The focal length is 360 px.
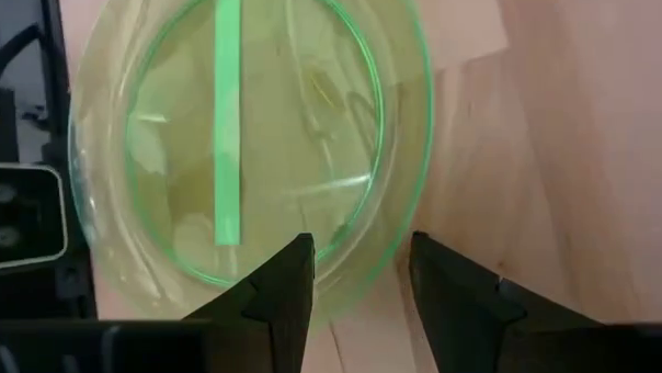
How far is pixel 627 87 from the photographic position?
88 millimetres

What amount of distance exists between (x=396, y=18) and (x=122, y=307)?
16.6 cm

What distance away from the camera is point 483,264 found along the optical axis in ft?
0.330

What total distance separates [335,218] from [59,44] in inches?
7.17

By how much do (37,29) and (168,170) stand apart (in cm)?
12.4

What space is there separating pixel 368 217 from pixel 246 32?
8.4cm

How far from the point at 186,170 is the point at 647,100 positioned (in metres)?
0.150

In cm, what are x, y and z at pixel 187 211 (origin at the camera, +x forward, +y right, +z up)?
(14.6, -5.8, -1.0)

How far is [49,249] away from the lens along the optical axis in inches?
6.19

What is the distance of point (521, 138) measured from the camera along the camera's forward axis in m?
0.097

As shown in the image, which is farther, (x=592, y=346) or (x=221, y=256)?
(x=221, y=256)

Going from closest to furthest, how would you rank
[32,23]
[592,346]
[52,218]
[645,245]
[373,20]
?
[592,346] → [645,245] → [373,20] → [52,218] → [32,23]

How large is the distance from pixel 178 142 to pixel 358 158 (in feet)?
0.263

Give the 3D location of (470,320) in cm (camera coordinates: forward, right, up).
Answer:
(7.1, 2.8, -2.7)

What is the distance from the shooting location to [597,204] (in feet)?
0.295

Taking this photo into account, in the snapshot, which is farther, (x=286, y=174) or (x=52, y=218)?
(x=52, y=218)

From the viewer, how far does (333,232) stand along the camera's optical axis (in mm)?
119

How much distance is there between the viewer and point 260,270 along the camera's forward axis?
78mm

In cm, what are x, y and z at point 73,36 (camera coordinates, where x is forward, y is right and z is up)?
(18.3, -13.3, 7.7)

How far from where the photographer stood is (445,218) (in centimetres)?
10.5

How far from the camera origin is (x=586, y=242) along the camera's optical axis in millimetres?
91

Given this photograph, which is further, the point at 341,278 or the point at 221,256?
the point at 221,256

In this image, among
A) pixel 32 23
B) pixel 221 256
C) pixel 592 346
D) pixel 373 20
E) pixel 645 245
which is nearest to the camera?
pixel 592 346
